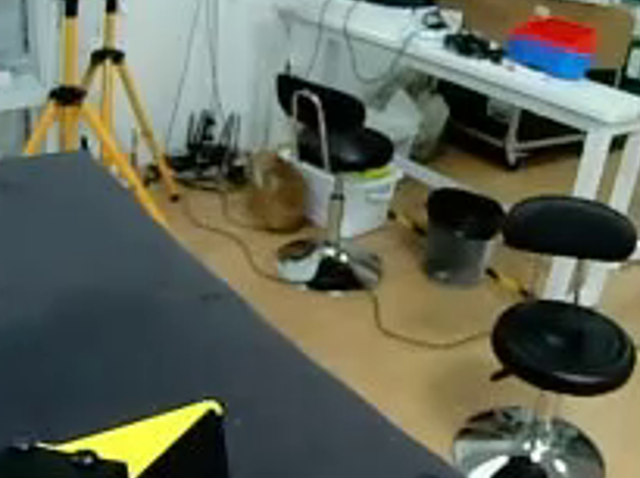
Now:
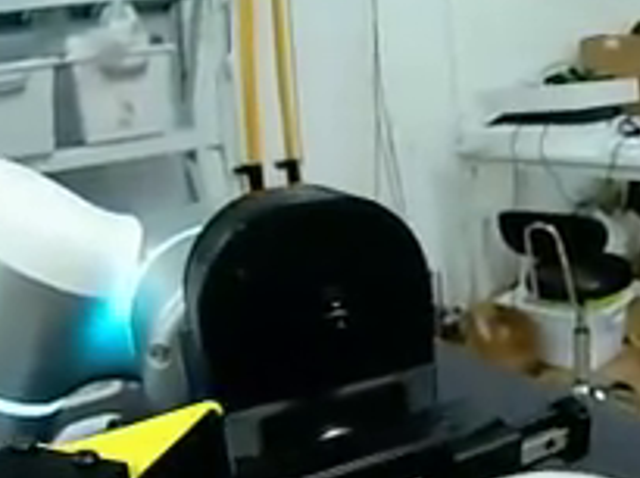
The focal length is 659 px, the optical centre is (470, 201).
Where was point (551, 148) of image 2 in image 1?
[354, 23]
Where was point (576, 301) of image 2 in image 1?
[331, 169]
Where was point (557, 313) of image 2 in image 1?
[321, 177]
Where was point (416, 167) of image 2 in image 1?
[237, 13]
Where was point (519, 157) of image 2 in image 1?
[326, 25]
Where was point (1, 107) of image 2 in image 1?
out of view
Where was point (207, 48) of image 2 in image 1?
out of view
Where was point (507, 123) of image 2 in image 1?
out of view
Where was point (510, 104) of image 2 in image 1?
out of view
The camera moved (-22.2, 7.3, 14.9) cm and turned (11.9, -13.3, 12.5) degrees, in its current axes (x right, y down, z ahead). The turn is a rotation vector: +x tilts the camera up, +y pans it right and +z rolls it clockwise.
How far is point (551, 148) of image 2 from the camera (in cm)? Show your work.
Match in image 1: (354, 23)
Lens distortion: too large to triangulate
Depth ≈ 216.9 cm
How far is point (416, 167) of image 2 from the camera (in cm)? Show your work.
Match in image 1: (237, 13)
Lens distortion: too large to triangulate
Depth ≈ 264.7 cm
